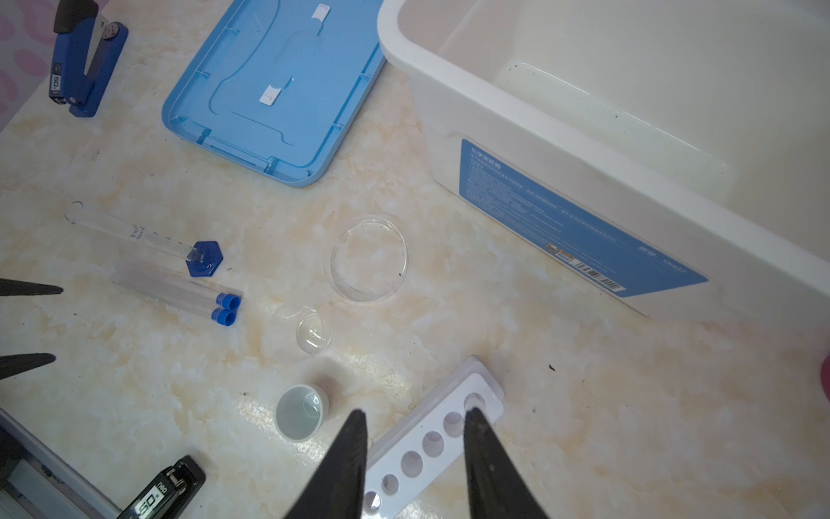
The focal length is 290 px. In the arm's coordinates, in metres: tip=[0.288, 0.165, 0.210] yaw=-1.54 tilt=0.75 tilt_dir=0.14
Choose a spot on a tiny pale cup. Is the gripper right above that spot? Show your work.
Tiny pale cup: pixel (299, 411)
Where the gripper would land: (430, 373)
Gap right in the picture ≈ -0.124 m
Gap up in the picture ≈ -0.032 m
Picture right, in the arm's axes = (cos(yaw), sin(yaw)) = (cos(-1.54), sin(-1.54)) = (0.031, -1.000)
Picture up, in the arm's axes = (-sin(yaw), cos(yaw)) = (1.000, 0.031)
Move = gap right × picture right + gap up × picture up = -0.124 × (0.031, -1.000) + (-0.032) × (1.000, 0.031) = (-0.036, 0.123) m
New position = tip + move = (0.288, 0.165) + (-0.036, 0.123) = (0.252, 0.288) m
Length of the move = √((-0.036)² + 0.123²) = 0.128 m
Lined up (within 0.02 m)? 0.128 ≥ 0.02, so no
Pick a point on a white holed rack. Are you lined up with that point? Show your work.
White holed rack: pixel (431, 444)
Where the gripper would land: (430, 373)
Gap right in the picture ≈ 0.002 m
Gap up in the picture ≈ -0.047 m
Picture right, in the arm's axes = (cos(yaw), sin(yaw)) = (cos(-1.54), sin(-1.54)) = (0.031, -1.000)
Picture up, in the arm's axes = (-sin(yaw), cos(yaw)) = (1.000, 0.031)
Move = gap right × picture right + gap up × picture up = 0.002 × (0.031, -1.000) + (-0.047) × (1.000, 0.031) = (-0.047, -0.003) m
New position = tip + move = (0.288, 0.165) + (-0.047, -0.003) = (0.241, 0.162) m
Length of the move = √((-0.047)² + (-0.003)²) = 0.047 m
Lined up (within 0.02 m)? 0.047 ≥ 0.02, so no
